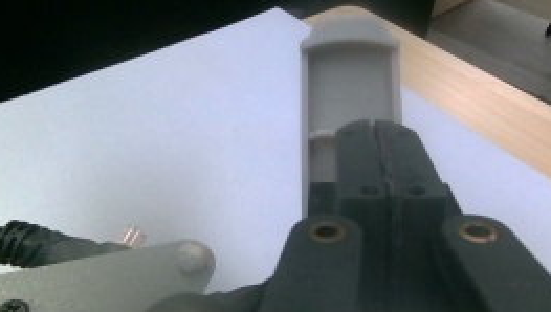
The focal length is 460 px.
**Which is at less depth: the point at 547,95 or the point at 294,55? Reply in plain English.**
That would be the point at 294,55.

**How far is the point at 543,24 from where the picture was taken in cm? Reply in plain English.**
It's 164.7 centimetres away.

**Which one is farther, camera-wise: the point at 271,63 or the point at 443,5? Reply in plain English.**
Farther: the point at 443,5

**Looking at this photo, what's the depth of the point at 195,118 in cm? Reply in plain English.**
Depth: 36.0 centimetres.

**From the camera, how far is the point at 38,130 in cm? Reply in plain English.**
It's about 36.7 centimetres away.

**need distance the point at 195,118 to the point at 271,63
Give it in cm. Reply in plain English.**
Roughly 9.1 centimetres.

